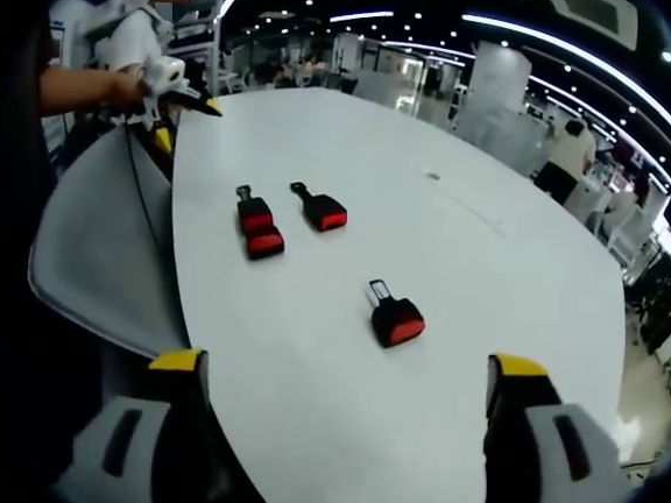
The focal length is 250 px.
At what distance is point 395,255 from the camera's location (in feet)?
1.198

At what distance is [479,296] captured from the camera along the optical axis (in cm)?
32.2

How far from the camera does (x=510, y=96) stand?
8.707ft

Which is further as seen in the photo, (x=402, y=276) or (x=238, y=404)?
(x=402, y=276)

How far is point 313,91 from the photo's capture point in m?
1.573

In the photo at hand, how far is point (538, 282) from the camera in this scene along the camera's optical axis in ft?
1.172

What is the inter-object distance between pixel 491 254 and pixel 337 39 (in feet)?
18.711

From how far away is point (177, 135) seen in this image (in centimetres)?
71.5

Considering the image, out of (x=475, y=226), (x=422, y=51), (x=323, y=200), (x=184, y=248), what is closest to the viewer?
(x=184, y=248)

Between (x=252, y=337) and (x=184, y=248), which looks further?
(x=184, y=248)

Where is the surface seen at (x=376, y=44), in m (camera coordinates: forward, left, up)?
(3.994, -0.917, 4.598)

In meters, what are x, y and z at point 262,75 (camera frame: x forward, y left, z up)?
(3.794, 1.439, 3.474)

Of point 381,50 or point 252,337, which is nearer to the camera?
point 252,337

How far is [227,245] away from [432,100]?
5.178 m

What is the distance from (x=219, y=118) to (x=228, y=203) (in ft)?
2.438

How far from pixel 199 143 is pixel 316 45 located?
5175mm

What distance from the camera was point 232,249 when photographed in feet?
1.106

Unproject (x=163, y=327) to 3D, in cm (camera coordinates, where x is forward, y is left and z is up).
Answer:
(22.6, 20.0, -8.9)

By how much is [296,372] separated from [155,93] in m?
0.484

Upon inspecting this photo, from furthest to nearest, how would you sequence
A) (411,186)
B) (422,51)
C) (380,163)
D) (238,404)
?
(422,51) > (380,163) > (411,186) > (238,404)

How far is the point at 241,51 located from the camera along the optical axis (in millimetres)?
3416

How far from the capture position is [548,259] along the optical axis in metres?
0.415

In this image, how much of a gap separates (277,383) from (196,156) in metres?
0.620
